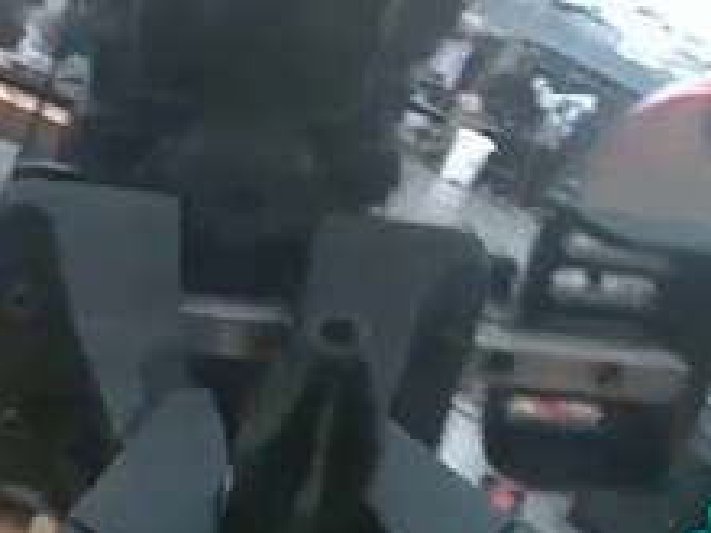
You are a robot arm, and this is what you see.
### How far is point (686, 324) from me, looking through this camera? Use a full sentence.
Measured from the camera, point (686, 324) is 20.2 centimeters away.

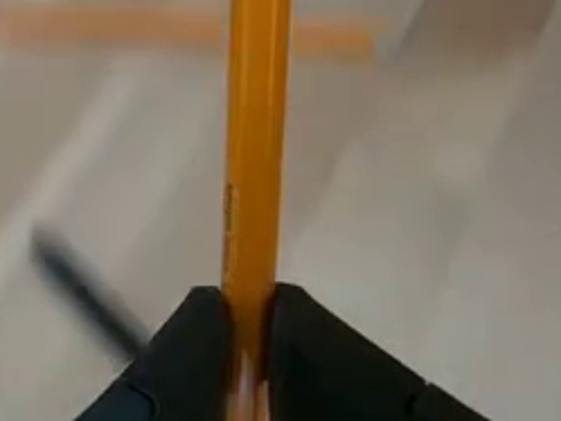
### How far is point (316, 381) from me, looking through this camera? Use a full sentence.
Measured from the camera, point (316, 381) is 7.7 centimeters away.

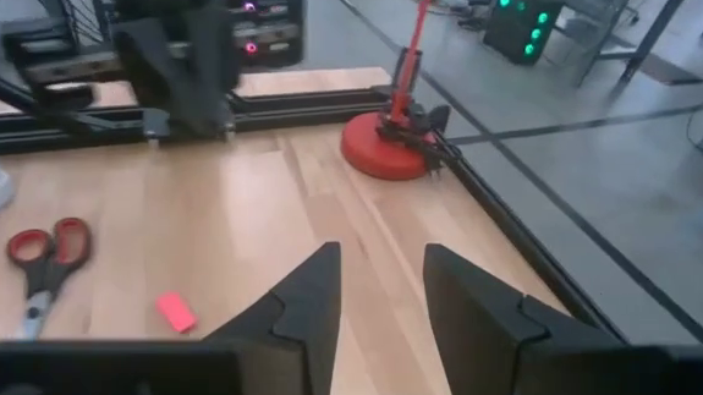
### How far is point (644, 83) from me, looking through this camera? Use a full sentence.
Measured from the camera, point (644, 83) is 327.7 centimeters away.

